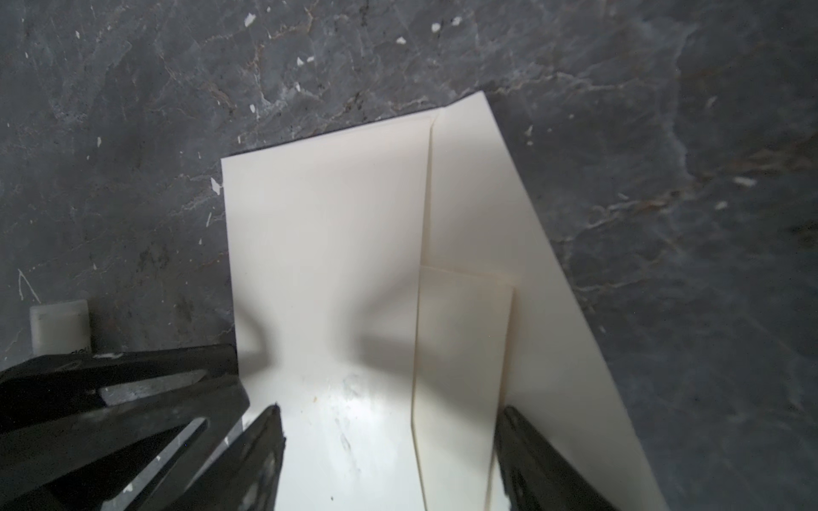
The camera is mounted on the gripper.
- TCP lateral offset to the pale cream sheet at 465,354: 0.028 m to the right
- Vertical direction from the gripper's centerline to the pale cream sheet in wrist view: up
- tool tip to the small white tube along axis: 0.086 m
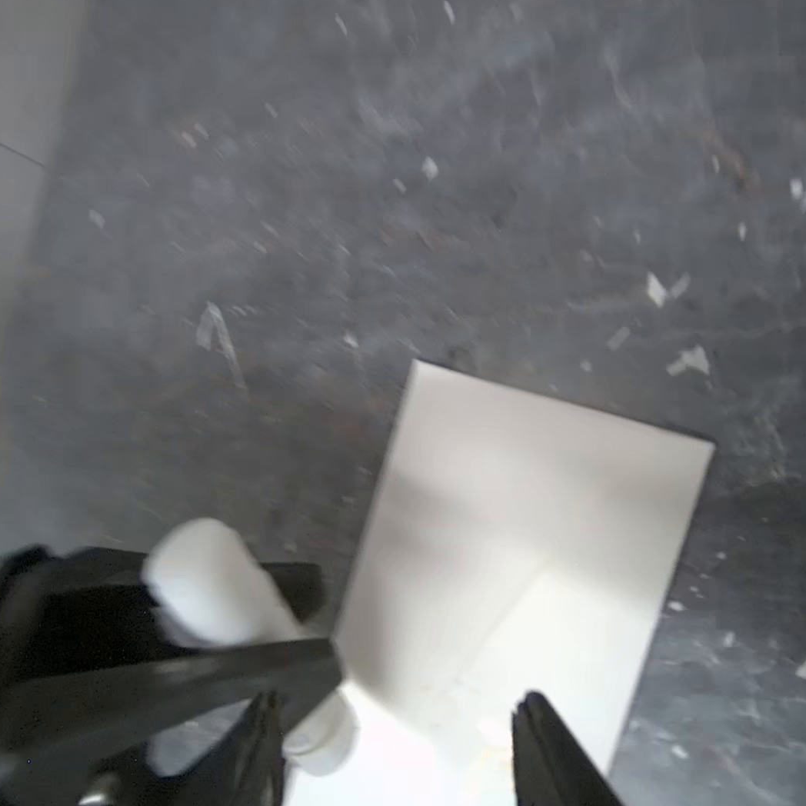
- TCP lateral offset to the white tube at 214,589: 0.046 m to the left
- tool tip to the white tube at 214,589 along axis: 0.040 m
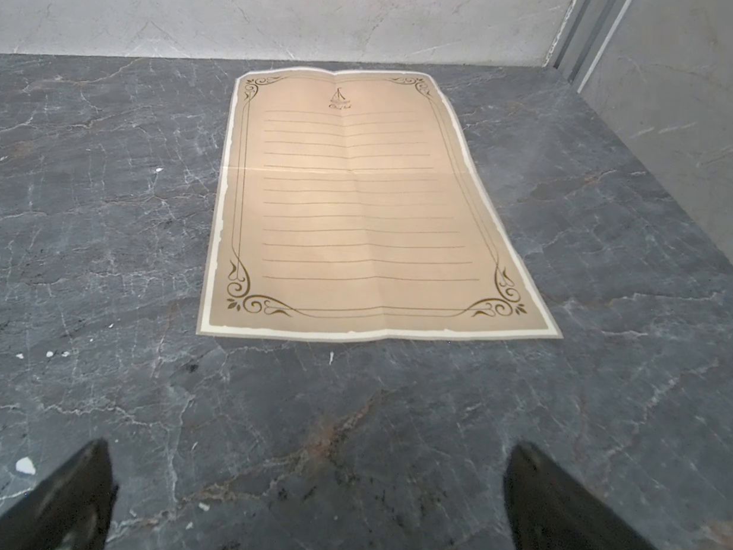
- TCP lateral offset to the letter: 0.035 m to the right
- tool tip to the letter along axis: 0.185 m
